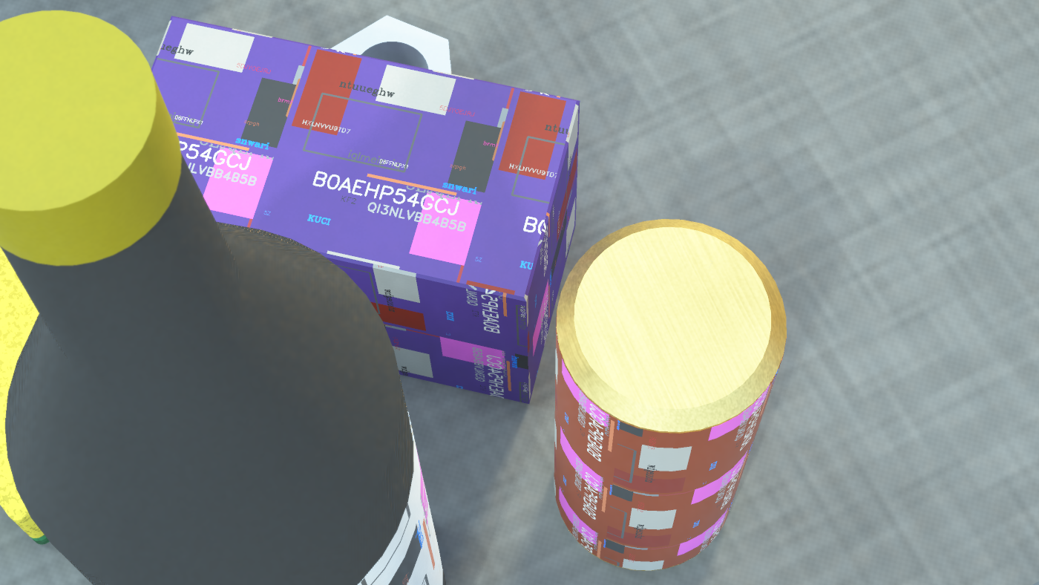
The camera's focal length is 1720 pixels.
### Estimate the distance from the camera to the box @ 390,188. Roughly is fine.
47 centimeters

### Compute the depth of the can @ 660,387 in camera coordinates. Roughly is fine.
39 centimeters

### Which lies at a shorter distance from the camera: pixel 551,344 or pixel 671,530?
pixel 671,530

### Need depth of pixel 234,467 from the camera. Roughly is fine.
30 centimeters

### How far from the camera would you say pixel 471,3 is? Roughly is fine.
58 centimeters

